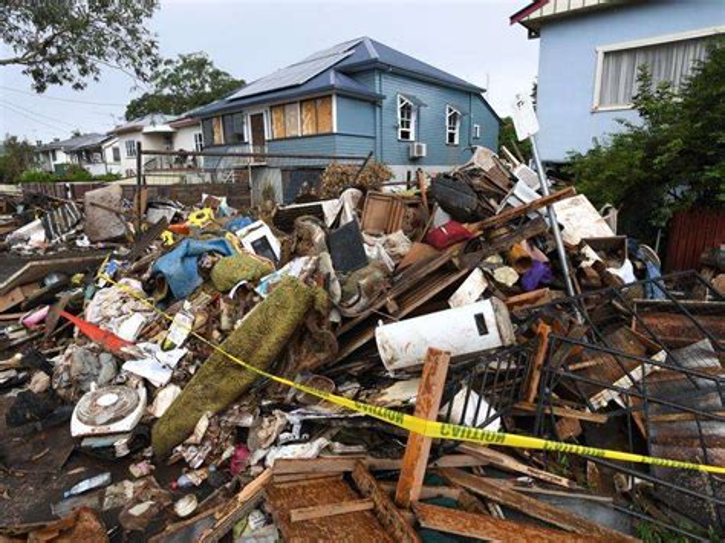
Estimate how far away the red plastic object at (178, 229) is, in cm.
627.7
